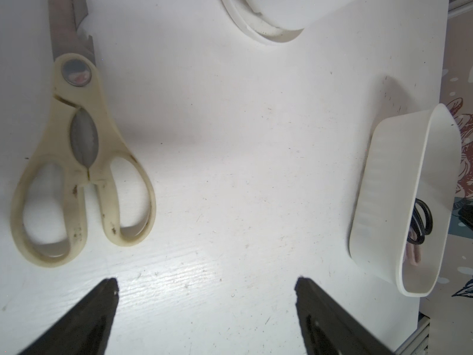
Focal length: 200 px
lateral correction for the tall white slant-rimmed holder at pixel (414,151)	Right
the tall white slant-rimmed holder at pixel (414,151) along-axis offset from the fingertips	17.3 centimeters
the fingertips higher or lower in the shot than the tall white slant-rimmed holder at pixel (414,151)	Lower
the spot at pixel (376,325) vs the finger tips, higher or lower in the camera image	Lower
